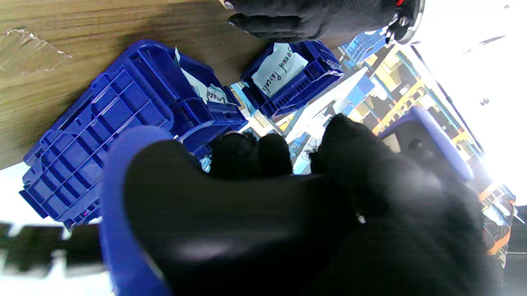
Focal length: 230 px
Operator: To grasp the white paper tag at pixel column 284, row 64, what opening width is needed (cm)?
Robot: 8.0 centimeters.
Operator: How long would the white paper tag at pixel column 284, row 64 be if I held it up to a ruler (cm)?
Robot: 12.2 centimeters.
